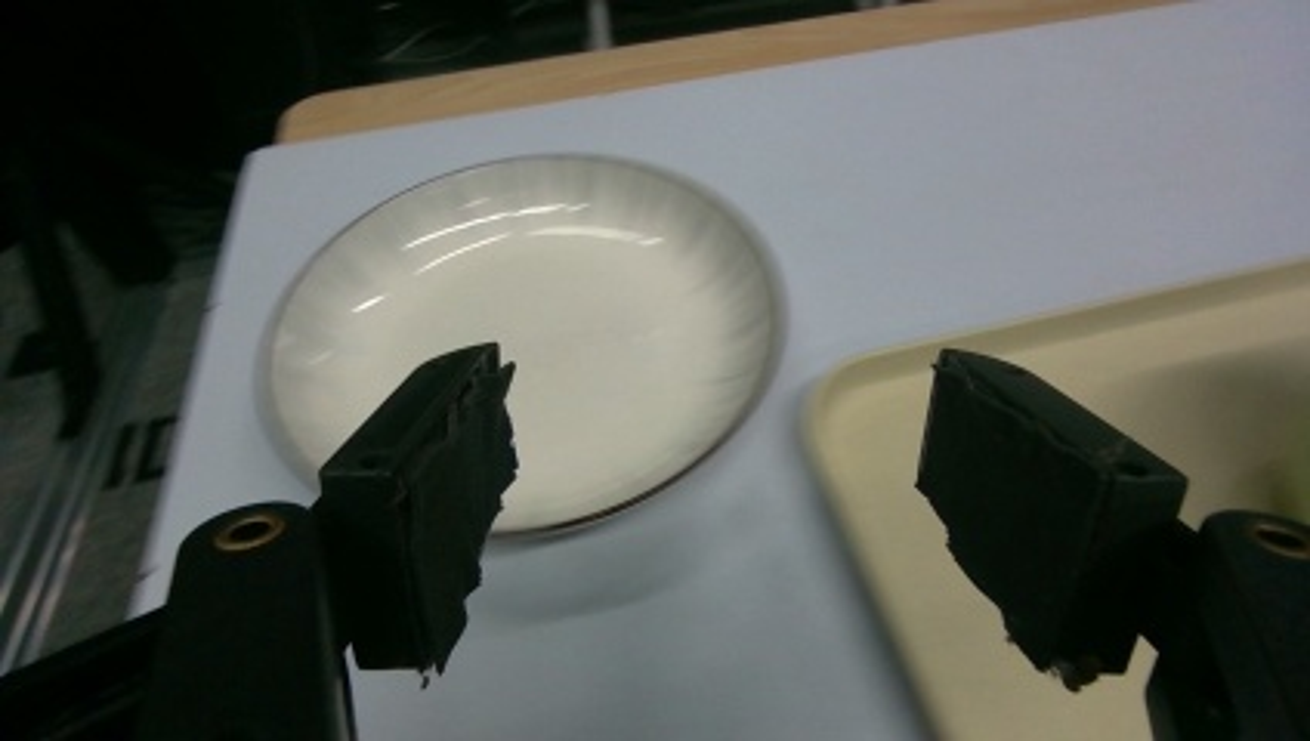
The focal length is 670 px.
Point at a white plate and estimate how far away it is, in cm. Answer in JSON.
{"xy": [526, 331], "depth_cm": 25.9}
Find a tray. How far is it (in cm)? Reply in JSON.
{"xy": [1079, 372], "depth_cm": 23.8}
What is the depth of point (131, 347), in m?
1.116
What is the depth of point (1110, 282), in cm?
27.3
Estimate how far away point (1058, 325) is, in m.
0.244
